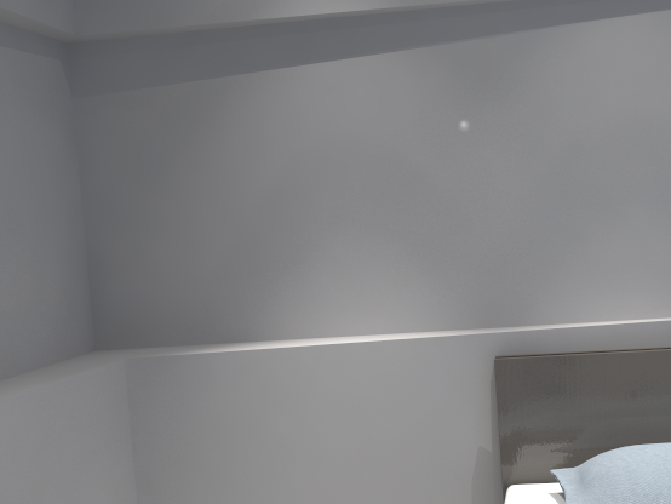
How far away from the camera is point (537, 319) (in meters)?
3.62

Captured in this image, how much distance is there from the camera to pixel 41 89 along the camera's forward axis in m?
3.70

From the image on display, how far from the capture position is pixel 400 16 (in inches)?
145

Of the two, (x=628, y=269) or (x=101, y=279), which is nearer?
(x=628, y=269)

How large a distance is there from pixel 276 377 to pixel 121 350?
64 cm

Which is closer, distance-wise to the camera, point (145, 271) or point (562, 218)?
point (562, 218)

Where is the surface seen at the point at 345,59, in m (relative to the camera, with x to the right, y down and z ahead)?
(0.04, -0.66, 3.72)

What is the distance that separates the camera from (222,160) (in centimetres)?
383

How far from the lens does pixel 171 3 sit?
3.73m

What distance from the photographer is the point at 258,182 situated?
3.80 m

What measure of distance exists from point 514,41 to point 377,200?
2.33ft

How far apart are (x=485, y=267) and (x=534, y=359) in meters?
0.40

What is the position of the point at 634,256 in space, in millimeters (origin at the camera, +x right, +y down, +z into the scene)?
(1005, 14, 3550)

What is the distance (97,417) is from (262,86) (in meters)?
1.25

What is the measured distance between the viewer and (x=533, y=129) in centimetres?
360

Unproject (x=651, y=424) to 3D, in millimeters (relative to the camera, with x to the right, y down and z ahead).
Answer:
(1004, 550, 3338)

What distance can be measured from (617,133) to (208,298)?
1530 mm

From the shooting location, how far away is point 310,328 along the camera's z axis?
3.79 metres

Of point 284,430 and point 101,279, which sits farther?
point 101,279

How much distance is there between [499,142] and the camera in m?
3.63

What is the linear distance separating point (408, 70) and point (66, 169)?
1.24 metres
